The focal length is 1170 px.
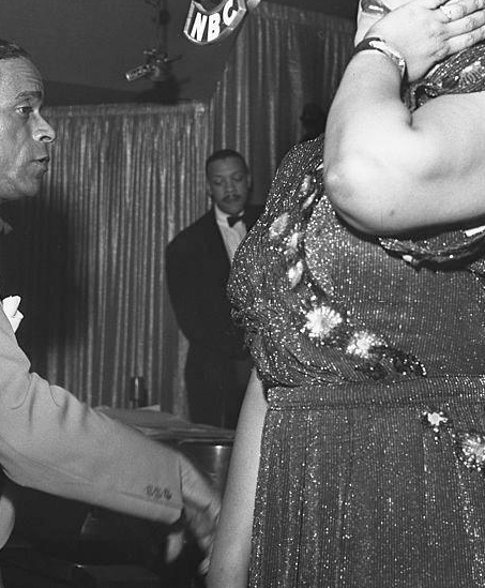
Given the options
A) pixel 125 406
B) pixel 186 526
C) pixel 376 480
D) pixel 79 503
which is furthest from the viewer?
pixel 125 406

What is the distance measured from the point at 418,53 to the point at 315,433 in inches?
15.7

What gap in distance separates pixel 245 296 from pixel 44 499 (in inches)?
54.1

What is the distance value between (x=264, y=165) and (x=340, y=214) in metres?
6.89

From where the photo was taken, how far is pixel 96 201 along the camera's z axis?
8128mm

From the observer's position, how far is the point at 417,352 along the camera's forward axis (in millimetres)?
1143

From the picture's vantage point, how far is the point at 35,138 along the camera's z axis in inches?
86.0

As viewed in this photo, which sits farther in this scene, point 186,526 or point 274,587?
point 186,526

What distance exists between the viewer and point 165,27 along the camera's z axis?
24.8ft

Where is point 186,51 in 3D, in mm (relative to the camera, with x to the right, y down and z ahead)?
(-369, -1604, 7766)

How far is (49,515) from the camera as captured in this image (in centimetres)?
250

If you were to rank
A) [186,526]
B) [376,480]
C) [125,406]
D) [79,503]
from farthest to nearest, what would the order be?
[125,406] → [79,503] → [186,526] → [376,480]

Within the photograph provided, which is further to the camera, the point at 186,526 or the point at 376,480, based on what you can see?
the point at 186,526

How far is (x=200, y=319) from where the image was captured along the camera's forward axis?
7082 millimetres

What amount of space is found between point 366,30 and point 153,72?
5.03 meters

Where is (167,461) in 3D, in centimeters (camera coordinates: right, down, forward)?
(-11, 25, 178)

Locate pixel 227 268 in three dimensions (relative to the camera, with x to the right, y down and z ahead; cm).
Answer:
(-9, -15, 673)

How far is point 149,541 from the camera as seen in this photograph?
2319 mm

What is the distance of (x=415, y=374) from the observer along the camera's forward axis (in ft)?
3.76

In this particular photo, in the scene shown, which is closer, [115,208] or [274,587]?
[274,587]

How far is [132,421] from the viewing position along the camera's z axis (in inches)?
113

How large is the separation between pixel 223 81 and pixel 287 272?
6.86 m

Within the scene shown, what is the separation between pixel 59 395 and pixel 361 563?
726 millimetres
